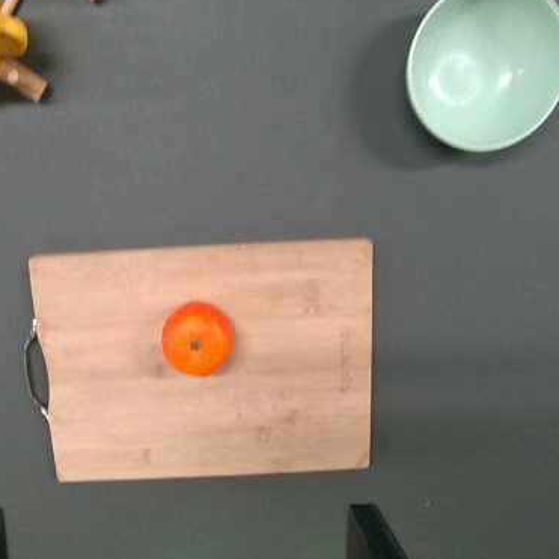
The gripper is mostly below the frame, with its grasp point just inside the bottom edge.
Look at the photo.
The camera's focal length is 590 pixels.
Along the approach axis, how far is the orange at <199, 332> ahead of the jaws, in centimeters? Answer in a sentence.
Only counting the approach direction, the orange at <199, 332> is forward of the fingertip plane by 36.2cm.
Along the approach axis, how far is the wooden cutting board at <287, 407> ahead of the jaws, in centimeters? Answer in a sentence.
Only counting the approach direction, the wooden cutting board at <287, 407> is forward of the fingertip plane by 42.6cm.
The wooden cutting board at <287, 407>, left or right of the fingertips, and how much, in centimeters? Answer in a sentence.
Relative to the jaws, the side-to-side position of the wooden cutting board at <287, 407> is 8.2cm right.
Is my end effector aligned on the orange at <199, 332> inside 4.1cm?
yes
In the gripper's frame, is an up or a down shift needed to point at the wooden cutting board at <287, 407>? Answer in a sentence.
In gripper coordinates, pointing straight at the wooden cutting board at <287, 407> requires the gripper to move down.
